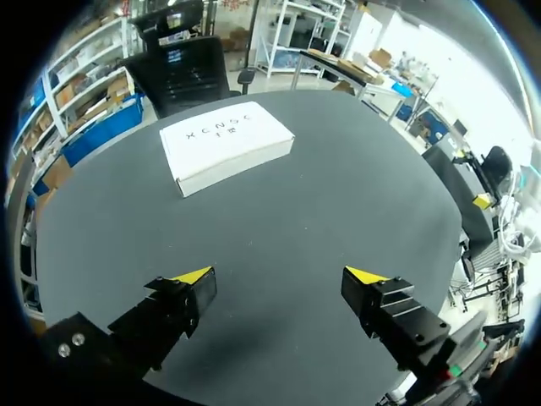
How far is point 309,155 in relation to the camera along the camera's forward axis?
32.8cm

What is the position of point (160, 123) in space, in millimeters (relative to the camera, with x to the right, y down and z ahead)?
(-277, -200, 313)

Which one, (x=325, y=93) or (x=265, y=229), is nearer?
(x=265, y=229)

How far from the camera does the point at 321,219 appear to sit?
26.1cm

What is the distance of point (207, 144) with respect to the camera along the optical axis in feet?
0.818

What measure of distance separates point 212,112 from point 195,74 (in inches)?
18.51

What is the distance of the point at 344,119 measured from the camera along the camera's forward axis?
0.441m

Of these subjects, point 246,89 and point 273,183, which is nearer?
point 273,183

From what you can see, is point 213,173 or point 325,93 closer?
point 213,173

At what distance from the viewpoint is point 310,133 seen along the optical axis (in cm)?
36.7

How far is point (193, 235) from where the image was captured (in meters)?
0.214

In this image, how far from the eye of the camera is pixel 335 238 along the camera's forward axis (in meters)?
0.249

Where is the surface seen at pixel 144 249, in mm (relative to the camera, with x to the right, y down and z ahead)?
(-183, 54, 188)

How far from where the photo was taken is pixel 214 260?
0.670 ft

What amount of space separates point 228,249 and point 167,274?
8.9 centimetres

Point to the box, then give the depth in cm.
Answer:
(227, 146), 25.3 cm

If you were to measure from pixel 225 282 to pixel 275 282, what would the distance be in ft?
0.202

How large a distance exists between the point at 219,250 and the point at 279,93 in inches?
18.64
